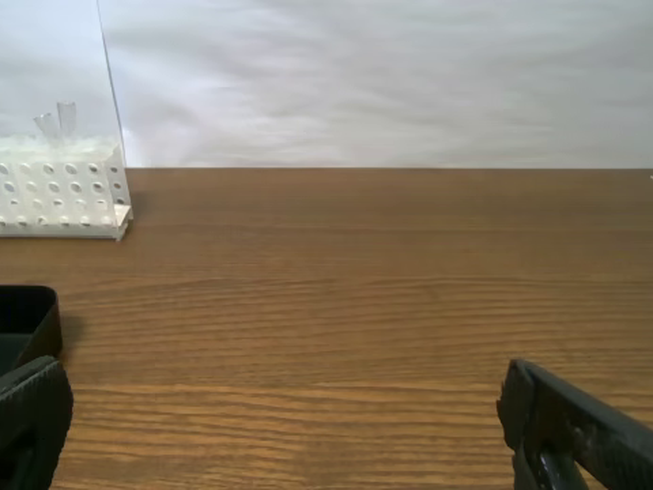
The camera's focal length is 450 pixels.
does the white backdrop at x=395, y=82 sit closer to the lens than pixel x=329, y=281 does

no

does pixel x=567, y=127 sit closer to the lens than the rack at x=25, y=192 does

no

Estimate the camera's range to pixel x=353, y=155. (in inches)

24.8 in

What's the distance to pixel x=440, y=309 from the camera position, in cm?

39.1 cm

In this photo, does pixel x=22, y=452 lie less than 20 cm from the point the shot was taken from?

yes

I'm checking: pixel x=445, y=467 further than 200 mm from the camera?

yes

